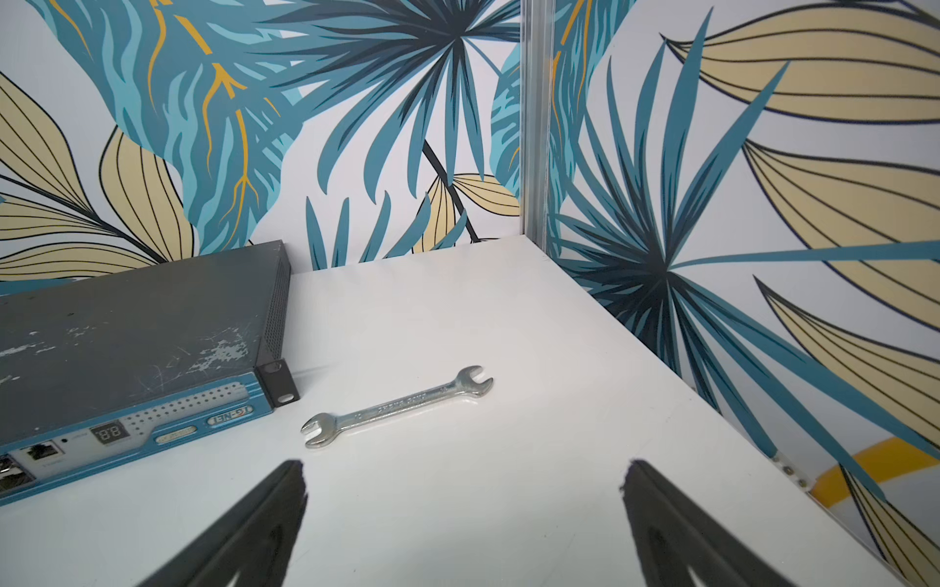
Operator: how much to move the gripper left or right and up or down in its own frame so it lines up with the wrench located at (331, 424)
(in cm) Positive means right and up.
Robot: [-10.2, -11.1]
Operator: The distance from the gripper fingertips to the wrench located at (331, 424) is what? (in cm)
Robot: 19.2
